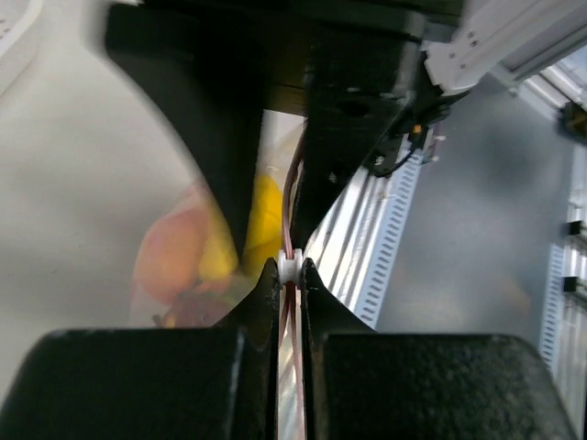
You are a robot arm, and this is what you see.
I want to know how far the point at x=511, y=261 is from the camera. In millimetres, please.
Looks like 631 mm.
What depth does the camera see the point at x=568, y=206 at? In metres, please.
Close to 0.73 m.
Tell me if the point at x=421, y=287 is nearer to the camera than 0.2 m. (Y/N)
N
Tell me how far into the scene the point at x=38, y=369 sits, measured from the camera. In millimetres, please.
32 mm.
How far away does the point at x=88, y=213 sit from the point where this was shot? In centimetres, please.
It's roughly 39 cm from the lens.
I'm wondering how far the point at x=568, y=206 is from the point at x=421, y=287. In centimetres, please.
It's about 43 cm.
